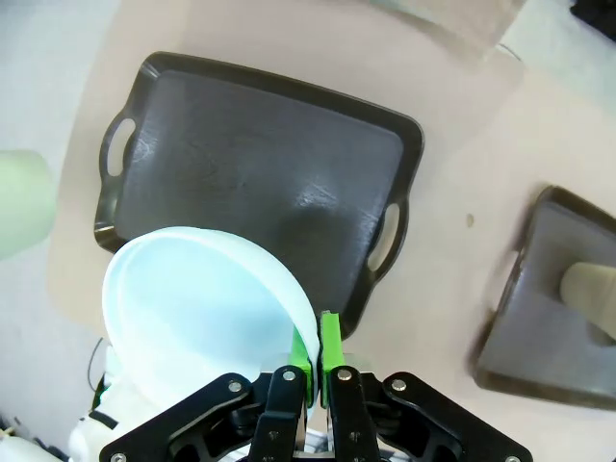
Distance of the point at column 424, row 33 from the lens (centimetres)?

38.6

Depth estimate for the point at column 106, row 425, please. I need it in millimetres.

458

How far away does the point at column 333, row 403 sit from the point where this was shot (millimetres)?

91

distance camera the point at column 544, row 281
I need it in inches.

15.8

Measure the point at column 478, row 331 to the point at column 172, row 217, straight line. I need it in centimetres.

44.3

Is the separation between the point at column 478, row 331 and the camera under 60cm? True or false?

True

